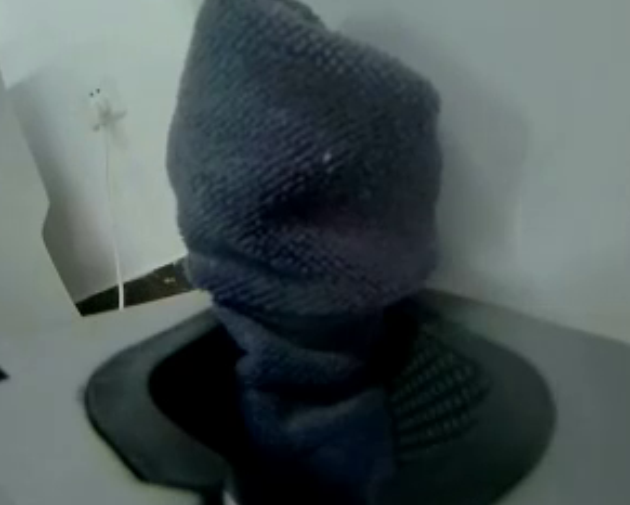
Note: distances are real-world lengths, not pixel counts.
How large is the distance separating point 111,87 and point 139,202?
0.230m

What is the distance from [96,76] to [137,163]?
7.46 inches

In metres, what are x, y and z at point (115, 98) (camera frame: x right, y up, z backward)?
(-0.387, 0.262, -0.515)

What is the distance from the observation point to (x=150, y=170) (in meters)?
0.581

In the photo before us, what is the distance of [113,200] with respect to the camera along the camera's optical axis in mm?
598

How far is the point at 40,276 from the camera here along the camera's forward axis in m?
0.448

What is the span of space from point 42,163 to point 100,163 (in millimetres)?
141

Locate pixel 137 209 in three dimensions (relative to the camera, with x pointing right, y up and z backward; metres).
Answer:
(-0.352, 0.067, -0.610)

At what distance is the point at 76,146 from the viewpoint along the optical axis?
0.545m

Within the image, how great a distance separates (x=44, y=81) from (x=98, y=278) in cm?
42.3

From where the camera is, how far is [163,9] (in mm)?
451

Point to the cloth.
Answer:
(302, 163)

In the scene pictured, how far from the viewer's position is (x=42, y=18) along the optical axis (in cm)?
42.6

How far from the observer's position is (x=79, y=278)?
65.4cm

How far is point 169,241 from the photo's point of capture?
642 mm
